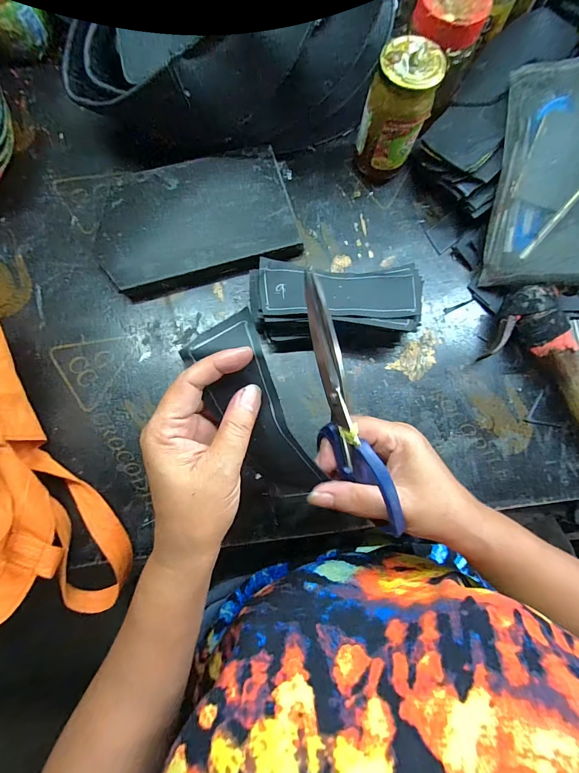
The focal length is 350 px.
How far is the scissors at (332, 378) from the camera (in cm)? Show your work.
Edge pixels: (305, 277), (401, 536)
Actual size parallel to the image plane ≈ 18.8 cm
Size in pixels = √((401 − 305)² + (536 − 277)²) = 276 px
Distance = focal length × actual size ÷ size in pixels = 350 × 18.8 ÷ 276 = 23.8 cm
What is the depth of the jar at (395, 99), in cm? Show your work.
Edge pixels: (422, 37), (373, 181)
Actual size parallel to the image plane ≈ 15.7 cm
Size in pixels = √((422 − 373)² + (181 − 37)²) = 152 px
Distance = focal length × actual size ÷ size in pixels = 350 × 15.7 ÷ 152 = 36.2 cm
